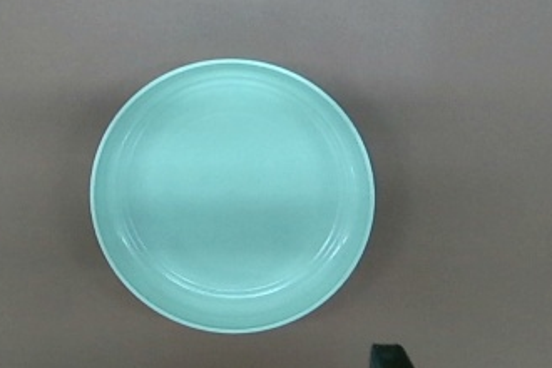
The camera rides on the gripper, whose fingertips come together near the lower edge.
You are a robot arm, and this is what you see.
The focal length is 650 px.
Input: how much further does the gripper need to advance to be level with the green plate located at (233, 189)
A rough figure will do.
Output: 311 mm
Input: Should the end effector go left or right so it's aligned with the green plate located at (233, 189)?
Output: Right
